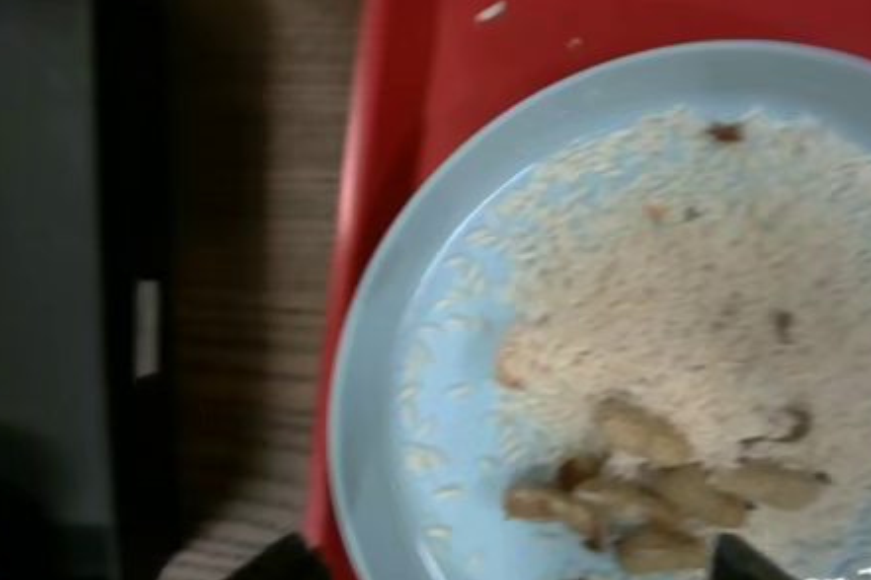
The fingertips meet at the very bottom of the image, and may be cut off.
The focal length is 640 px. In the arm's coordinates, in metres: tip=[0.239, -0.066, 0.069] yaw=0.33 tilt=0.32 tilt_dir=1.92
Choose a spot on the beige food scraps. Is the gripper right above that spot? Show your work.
Beige food scraps: pixel (652, 500)
Spot straight below the gripper: (514, 432)
Offset right in the image ≈ 0.036 m
Offset up in the image ≈ -0.016 m
Image right, in the arm's axes = (cos(yaw), sin(yaw)) = (cos(0.33), sin(0.33)) = (0.946, 0.324)
Image up, in the arm's axes = (-sin(yaw), cos(yaw)) = (-0.324, 0.946)
Move = offset right × image right + offset up × image up = 0.036 × (0.946, 0.324) + (-0.016) × (-0.324, 0.946) = (0.039, -0.003) m
Goal = tip + move = (0.239, -0.066) + (0.039, -0.003) = (0.278, -0.069) m
Length of the move = √(0.039² + (-0.003)²) = 0.039 m
Lined up (within 0.02 m)? 0.039 ≥ 0.02, so no
